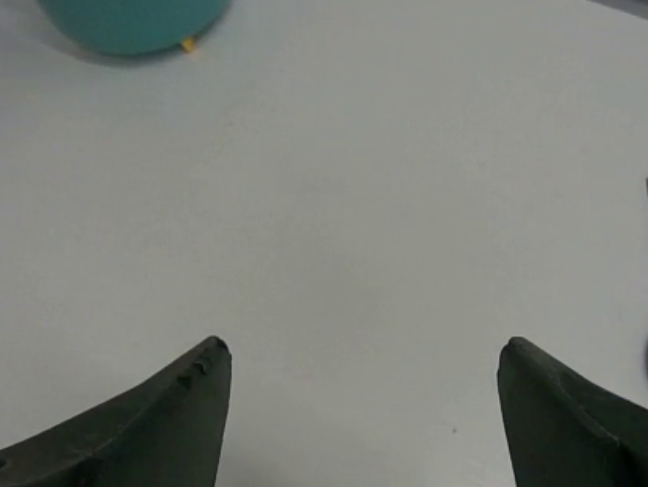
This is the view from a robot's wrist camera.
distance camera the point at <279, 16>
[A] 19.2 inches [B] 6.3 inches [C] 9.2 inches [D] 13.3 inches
A
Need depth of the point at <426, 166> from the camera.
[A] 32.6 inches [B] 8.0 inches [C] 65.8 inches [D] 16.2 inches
D
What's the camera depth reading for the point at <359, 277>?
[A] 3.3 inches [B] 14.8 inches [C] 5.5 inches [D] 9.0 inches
B
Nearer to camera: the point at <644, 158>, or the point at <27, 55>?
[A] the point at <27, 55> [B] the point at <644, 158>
B
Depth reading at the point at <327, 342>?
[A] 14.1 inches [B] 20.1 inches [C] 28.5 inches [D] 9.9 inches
A
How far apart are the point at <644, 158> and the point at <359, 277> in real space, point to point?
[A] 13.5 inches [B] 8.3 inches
B
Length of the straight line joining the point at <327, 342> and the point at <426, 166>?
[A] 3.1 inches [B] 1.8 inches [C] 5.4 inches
C
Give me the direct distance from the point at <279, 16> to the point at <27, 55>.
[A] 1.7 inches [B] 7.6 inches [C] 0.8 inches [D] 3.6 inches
B
